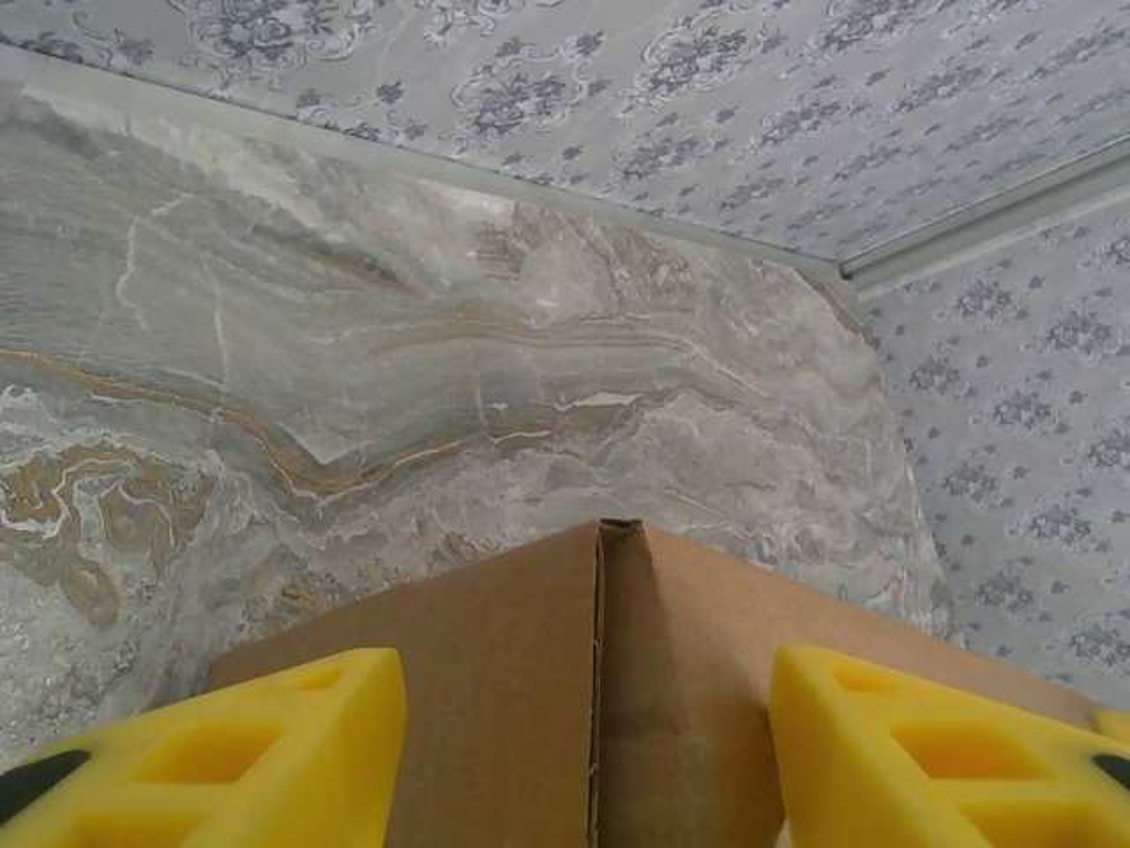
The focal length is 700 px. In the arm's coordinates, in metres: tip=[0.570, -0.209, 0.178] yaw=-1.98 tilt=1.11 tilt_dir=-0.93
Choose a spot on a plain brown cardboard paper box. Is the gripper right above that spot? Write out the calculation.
Plain brown cardboard paper box: pixel (587, 666)
Going straight down, the gripper lands at: (583, 685)
Error right in the image ≈ -0.002 m
Error up in the image ≈ 0.002 m
Image right, in the arm's axes = (cos(yaw), sin(yaw)) = (cos(-1.98), sin(-1.98)) = (-0.398, -0.917)
Image up, in the arm's axes = (-sin(yaw), cos(yaw)) = (0.917, -0.398)
Move = error right * image right + error up * image up = -0.002 * (-0.398, -0.917) + 0.002 * (0.917, -0.398) = (0.003, 0.001) m
Goal = tip + move = (0.570, -0.209) + (0.003, 0.001) = (0.573, -0.208) m
Length of the move = sqrt(0.003^2 + 0.001^2) = 0.003 m
Lined up (within 0.02 m)? 0.003 < 0.02, so yes
